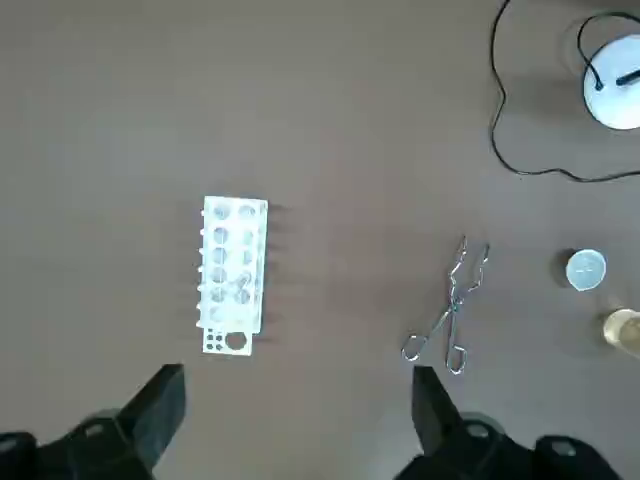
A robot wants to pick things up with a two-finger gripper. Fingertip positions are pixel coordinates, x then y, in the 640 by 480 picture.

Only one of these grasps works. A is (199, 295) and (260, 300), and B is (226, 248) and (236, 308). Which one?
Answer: A

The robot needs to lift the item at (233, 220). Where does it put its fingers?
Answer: [[201, 275], [262, 282]]

